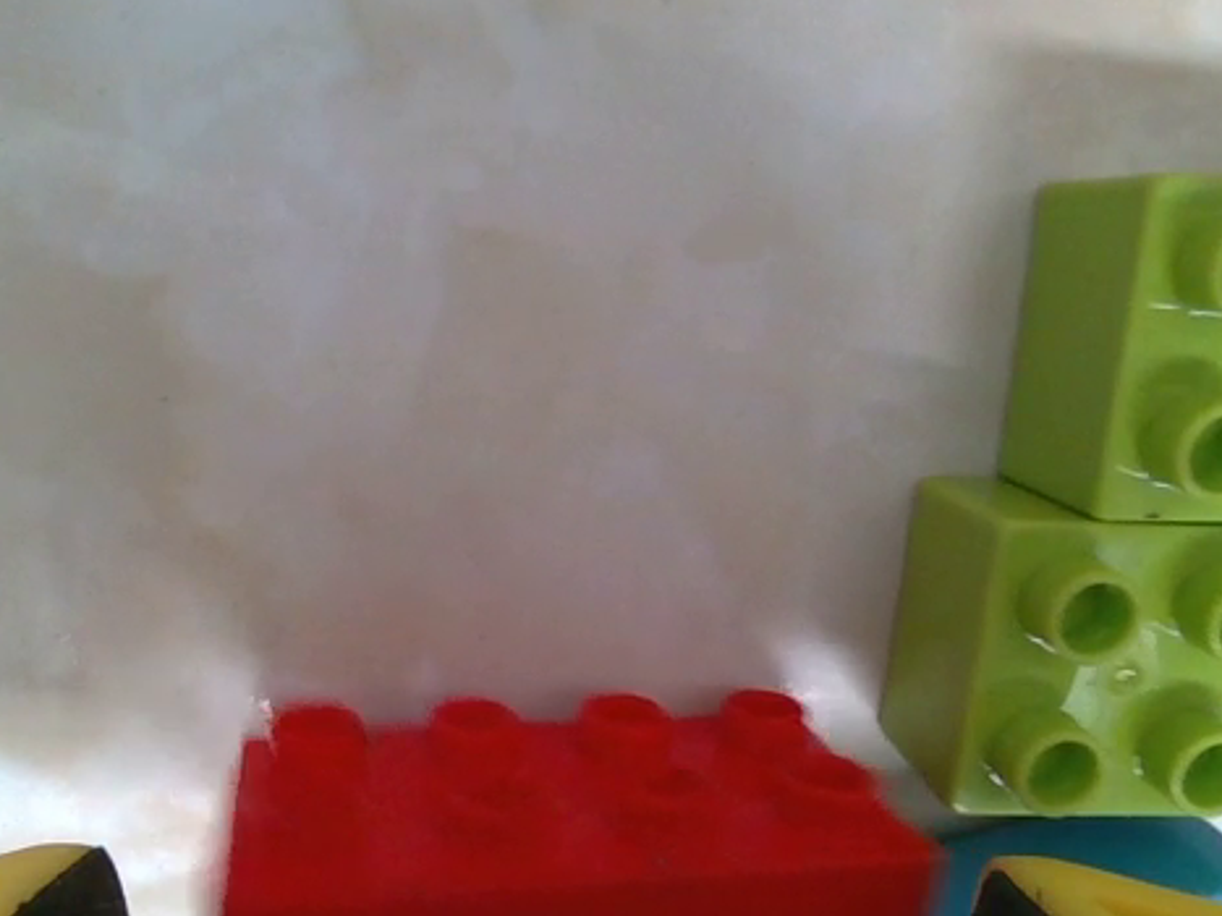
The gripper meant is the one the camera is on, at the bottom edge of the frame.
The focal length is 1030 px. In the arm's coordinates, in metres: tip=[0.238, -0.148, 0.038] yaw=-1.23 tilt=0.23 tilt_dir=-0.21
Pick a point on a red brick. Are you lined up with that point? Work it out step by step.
Red brick: pixel (566, 862)
Going straight down, the gripper lands at: (543, 902)
Gap right in the image ≈ 0.002 m
Gap up in the image ≈ 0.006 m
Image right, in the arm's axes = (cos(yaw), sin(yaw)) = (cos(-1.23), sin(-1.23)) = (0.334, -0.942)
Image up, in the arm's axes = (-sin(yaw), cos(yaw)) = (0.942, 0.334)
Move = gap right × image right + gap up × image up = 0.002 × (0.334, -0.942) + 0.006 × (0.942, 0.334) = (0.006, 0.000) m
New position = tip + move = (0.238, -0.148) + (0.006, 0.000) = (0.244, -0.148) m
Length of the move = √(0.006² + 0.000²) = 0.006 m
Lined up (within 0.02 m)? 0.006 < 0.02, so yes
